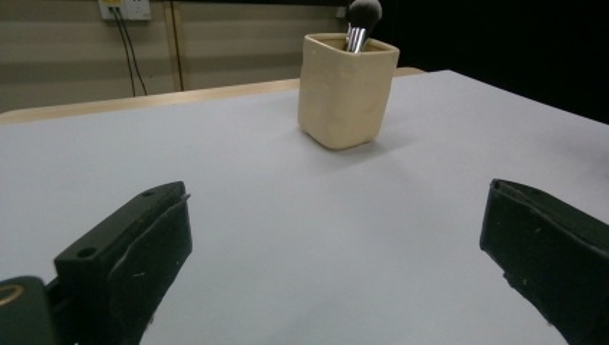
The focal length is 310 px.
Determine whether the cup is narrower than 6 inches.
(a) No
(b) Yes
b
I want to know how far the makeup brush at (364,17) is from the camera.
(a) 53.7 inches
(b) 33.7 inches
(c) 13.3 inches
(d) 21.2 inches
c
